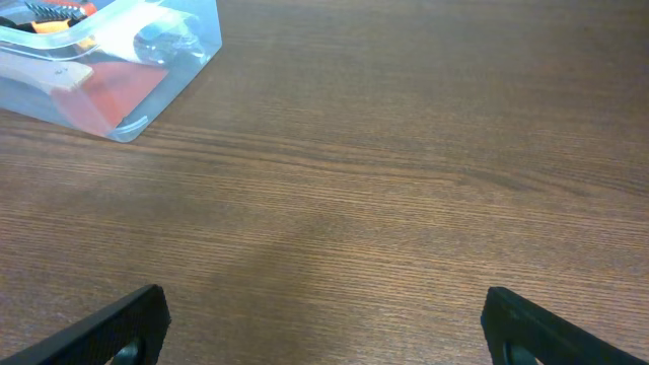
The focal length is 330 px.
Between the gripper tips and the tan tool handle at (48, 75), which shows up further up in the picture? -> The tan tool handle at (48, 75)
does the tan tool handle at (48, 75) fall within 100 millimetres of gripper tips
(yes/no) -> No
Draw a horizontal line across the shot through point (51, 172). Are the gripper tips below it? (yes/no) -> Yes
